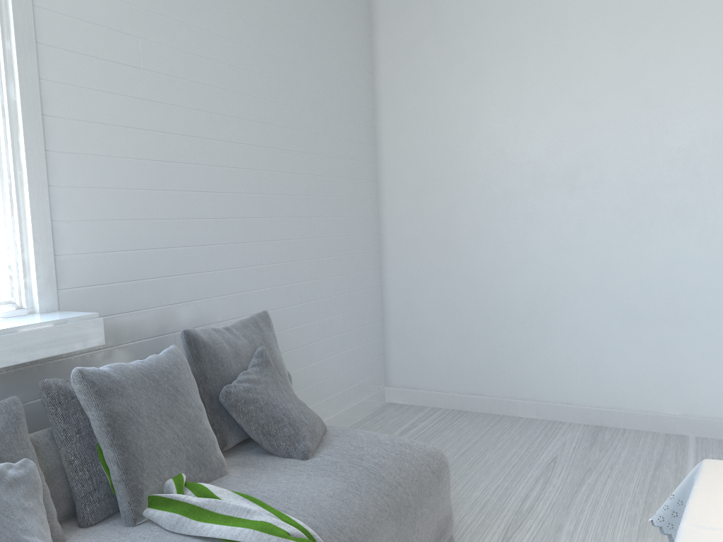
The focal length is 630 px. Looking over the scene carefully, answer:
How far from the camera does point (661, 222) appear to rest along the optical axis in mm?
4277

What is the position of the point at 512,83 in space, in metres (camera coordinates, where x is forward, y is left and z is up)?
(4.67, -1.12, 1.48)

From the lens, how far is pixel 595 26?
171 inches

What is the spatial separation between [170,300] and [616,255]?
3052 millimetres

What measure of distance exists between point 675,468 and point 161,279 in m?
3.18

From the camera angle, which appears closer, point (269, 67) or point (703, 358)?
point (269, 67)

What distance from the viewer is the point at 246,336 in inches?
123

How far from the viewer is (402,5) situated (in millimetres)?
5020

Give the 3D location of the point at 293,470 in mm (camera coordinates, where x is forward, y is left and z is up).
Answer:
(2623, 286, -788)

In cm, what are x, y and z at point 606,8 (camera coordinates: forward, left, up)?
(431, -169, 188)

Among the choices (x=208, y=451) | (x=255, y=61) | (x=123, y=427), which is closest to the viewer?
(x=123, y=427)

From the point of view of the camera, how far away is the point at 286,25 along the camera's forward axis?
4140mm

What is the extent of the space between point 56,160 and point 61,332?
2.59 ft

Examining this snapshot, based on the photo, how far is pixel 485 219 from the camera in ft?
16.0

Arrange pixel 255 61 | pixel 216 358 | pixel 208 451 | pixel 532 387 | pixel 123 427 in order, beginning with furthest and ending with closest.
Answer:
pixel 532 387
pixel 255 61
pixel 216 358
pixel 208 451
pixel 123 427

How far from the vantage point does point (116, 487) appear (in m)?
2.19

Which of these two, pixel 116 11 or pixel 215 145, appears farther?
pixel 215 145

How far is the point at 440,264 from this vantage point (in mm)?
5082

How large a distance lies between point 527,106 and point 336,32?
1.53 meters

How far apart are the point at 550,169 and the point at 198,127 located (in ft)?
8.39

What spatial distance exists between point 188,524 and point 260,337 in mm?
1226

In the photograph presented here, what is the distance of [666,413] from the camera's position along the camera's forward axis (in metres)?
4.38
